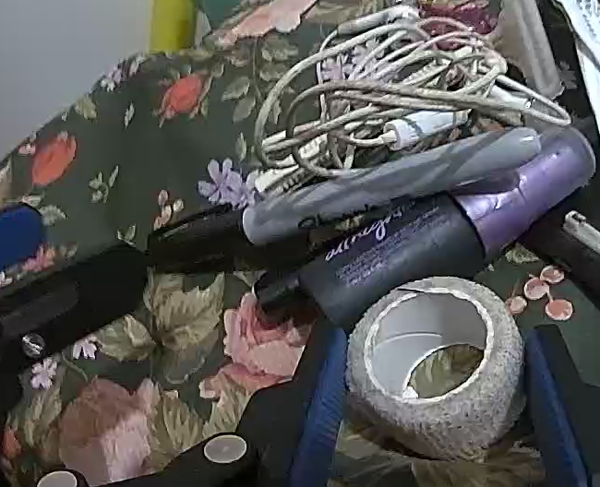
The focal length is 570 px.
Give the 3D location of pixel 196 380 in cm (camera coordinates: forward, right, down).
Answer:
(16.8, -3.2, 4.1)

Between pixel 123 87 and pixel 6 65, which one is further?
pixel 6 65

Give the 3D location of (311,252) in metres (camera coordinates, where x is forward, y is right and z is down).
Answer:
(0.156, 0.003, 0.002)

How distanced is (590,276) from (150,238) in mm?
138

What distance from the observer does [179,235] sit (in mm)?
182

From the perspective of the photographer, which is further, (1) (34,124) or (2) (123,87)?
(1) (34,124)

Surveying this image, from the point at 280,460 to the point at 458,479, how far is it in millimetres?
51

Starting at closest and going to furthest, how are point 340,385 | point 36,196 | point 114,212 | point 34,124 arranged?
1. point 340,385
2. point 114,212
3. point 36,196
4. point 34,124

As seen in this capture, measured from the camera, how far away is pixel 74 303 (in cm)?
11.7

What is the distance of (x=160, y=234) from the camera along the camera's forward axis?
0.617ft

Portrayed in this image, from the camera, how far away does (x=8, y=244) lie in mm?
165

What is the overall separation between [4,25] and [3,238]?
0.718 metres

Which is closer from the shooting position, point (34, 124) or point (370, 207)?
point (370, 207)

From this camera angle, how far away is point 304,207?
0.152m

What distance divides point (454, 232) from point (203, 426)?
3.41 inches

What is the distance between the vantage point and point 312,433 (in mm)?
90

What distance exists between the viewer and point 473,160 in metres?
0.134

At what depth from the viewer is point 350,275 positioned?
5.28 inches

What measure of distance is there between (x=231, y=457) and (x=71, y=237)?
17.1cm

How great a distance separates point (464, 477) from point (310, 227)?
0.247 feet

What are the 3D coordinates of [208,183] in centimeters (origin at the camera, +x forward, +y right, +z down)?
(19.5, -3.2, -2.0)

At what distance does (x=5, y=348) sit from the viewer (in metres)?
0.100

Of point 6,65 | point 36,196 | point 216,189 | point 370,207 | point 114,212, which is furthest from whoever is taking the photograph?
point 6,65
